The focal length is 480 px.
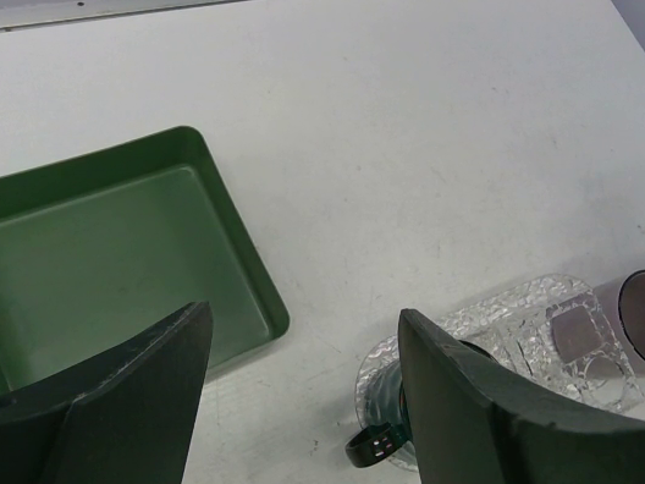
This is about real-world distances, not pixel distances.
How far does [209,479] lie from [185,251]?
179 millimetres

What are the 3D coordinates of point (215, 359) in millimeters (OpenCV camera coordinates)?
(-84, 93, 374)

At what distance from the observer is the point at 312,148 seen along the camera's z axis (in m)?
0.470

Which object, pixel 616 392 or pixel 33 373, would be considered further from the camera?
pixel 616 392

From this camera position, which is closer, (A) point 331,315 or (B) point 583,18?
(A) point 331,315

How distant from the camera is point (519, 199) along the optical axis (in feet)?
1.688

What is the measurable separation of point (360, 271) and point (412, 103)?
20.6cm

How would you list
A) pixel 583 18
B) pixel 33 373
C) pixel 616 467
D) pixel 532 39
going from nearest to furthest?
pixel 616 467 → pixel 33 373 → pixel 532 39 → pixel 583 18

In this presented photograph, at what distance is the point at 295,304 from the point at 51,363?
0.190 meters

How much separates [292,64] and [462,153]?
0.659ft

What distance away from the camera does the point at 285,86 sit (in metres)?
0.488

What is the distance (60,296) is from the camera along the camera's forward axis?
36.2 cm

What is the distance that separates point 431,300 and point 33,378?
33.1cm

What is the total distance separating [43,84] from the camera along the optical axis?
0.421 m

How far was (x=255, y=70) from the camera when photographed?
1.592 feet

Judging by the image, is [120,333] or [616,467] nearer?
[616,467]

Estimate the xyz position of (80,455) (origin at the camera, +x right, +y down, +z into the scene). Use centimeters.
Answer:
(-3.7, 3.2, 7.0)

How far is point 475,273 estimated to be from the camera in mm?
467

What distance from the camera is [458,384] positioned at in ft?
0.279

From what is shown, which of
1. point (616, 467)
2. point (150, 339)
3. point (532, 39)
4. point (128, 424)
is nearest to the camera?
point (616, 467)

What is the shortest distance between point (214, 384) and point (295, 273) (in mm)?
115

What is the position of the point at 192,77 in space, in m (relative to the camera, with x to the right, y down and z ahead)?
(-0.124, -0.157, 0.463)

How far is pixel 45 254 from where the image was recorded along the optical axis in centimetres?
37.0
